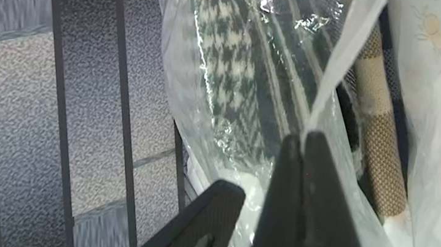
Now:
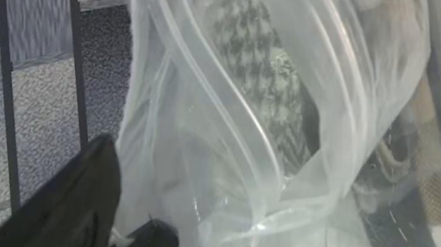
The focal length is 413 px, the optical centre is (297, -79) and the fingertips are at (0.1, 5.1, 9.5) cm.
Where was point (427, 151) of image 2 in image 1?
[380, 144]
